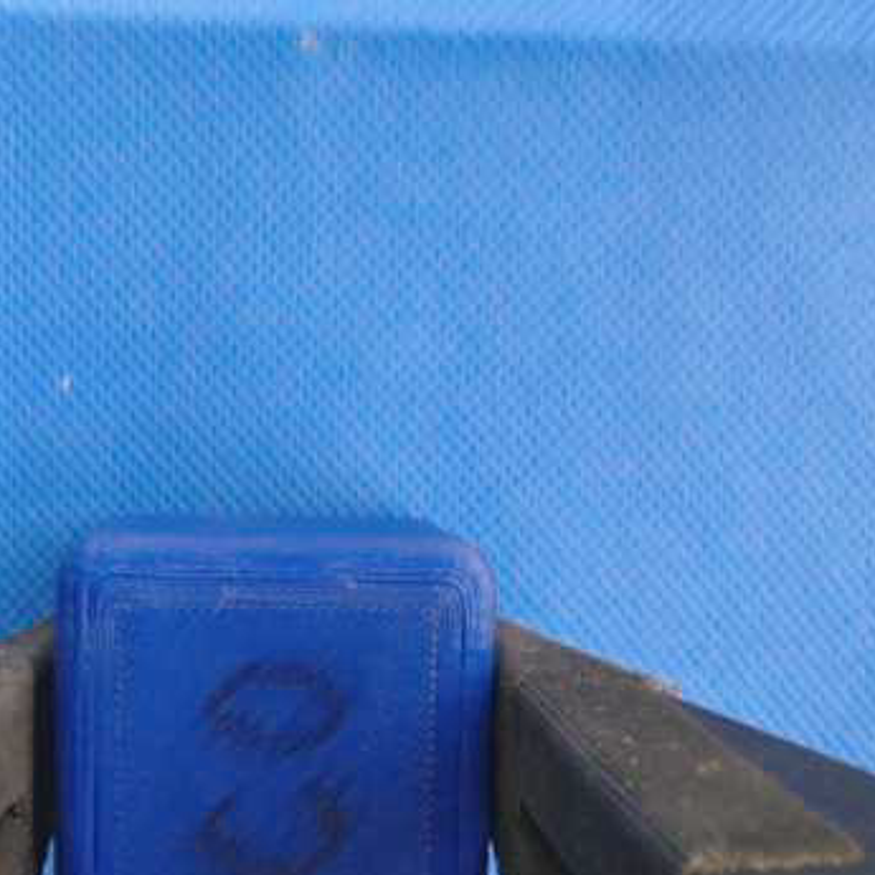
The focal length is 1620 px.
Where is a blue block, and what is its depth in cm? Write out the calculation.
Pixel: (272, 686)
Opposite edges: (59, 753), (488, 753)
Span in pixels = 488 - 59 = 429 px
Real span ~ 3.6 cm
Distance from the camera = focal length * real span / span in pixels = 1620 * 3.6 / 429 = 13.6 cm
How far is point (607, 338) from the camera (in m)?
0.175
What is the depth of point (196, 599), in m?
0.134
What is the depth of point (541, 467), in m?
0.177
